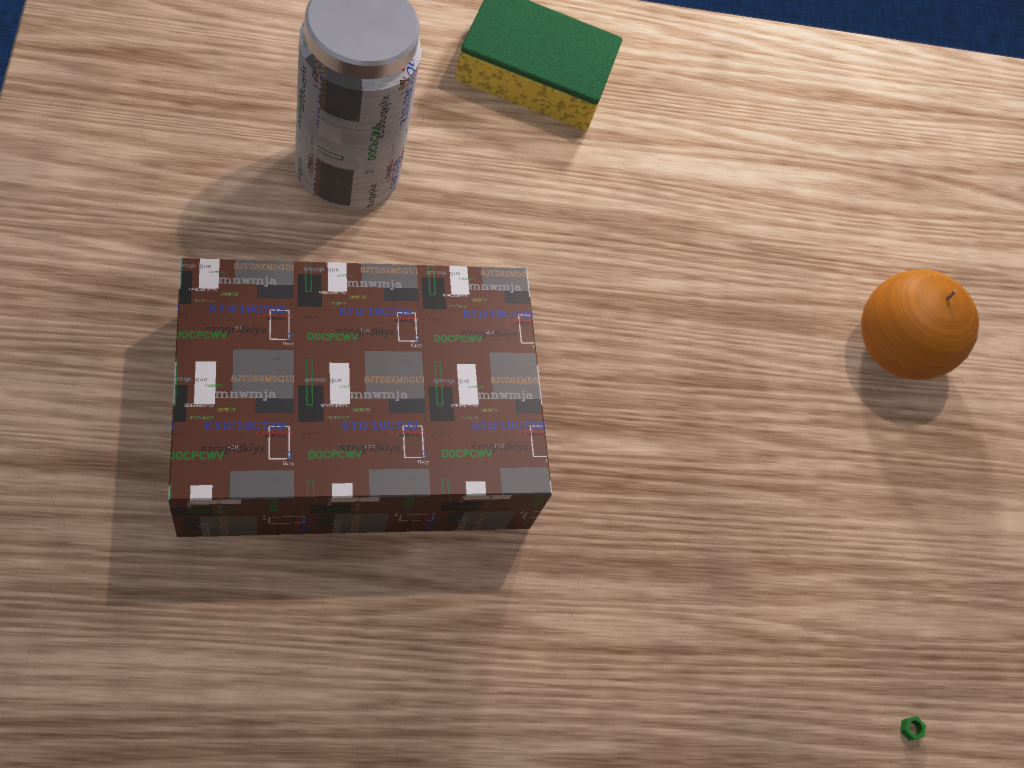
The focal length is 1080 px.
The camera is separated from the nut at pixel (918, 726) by 67.7 cm.
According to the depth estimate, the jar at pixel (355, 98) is 66.0 cm from the camera.
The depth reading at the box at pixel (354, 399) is 63.3 cm.
